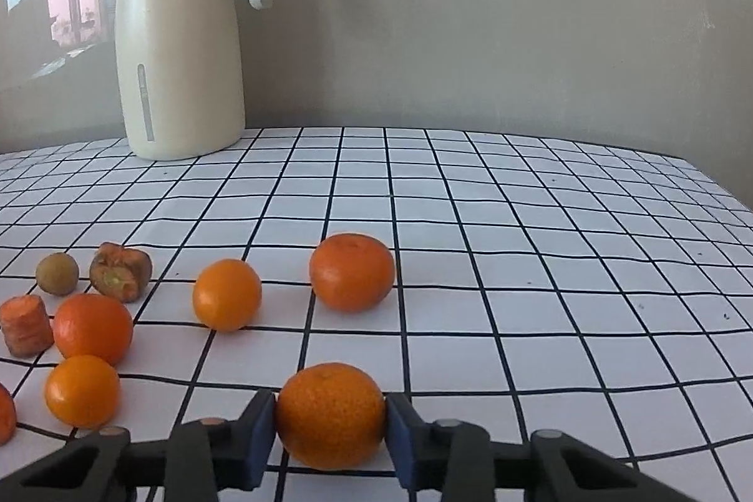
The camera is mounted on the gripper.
What gripper opening do I need for the mandarin near 229,287, in meters? Tell me briefly. It's about 0.033 m across.
Which is farther from the spot the photo was taken from, the orange near 329,408 or the mandarin near 229,287? Tell me briefly. My answer is the mandarin.
